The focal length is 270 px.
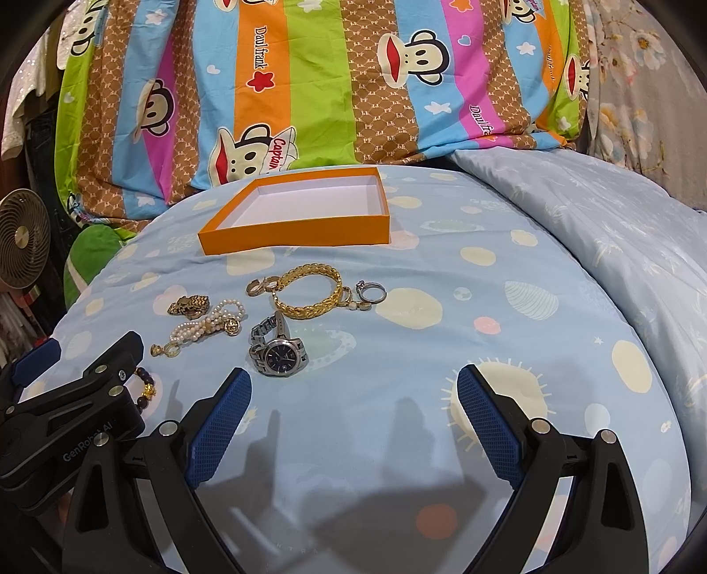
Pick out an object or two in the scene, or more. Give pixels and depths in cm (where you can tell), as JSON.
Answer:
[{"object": "pearl bracelet", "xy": [203, 329]}, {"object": "empty orange box", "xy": [296, 230], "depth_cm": 25.8}, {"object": "pale blue duvet", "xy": [618, 247]}, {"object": "gold chain bracelet", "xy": [309, 295]}, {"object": "gold watch band", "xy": [188, 305]}, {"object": "silver watch", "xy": [276, 349], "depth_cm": 15.5}]

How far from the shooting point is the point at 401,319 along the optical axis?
0.188 metres

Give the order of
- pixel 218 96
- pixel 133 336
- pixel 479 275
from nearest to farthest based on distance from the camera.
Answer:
pixel 133 336 < pixel 479 275 < pixel 218 96

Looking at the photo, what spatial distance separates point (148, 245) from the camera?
0.338m

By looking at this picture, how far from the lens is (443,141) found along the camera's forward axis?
51.6 centimetres

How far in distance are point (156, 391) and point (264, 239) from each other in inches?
7.03

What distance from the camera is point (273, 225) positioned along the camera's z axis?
25.6 cm

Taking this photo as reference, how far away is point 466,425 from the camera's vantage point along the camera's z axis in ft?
0.415

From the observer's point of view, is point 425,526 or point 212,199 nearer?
point 425,526

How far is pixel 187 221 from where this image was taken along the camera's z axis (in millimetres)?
380

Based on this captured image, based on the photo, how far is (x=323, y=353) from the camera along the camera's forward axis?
6.74 inches

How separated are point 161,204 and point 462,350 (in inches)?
29.56

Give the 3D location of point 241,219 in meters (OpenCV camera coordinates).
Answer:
(-0.159, -0.109, 0.349)

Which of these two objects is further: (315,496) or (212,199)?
(212,199)

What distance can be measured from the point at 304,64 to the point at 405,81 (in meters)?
0.253

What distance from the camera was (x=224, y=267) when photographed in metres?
0.258

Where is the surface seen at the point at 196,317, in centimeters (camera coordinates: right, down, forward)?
(-13.6, 1.7, 20.6)

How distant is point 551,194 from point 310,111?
1.687 feet
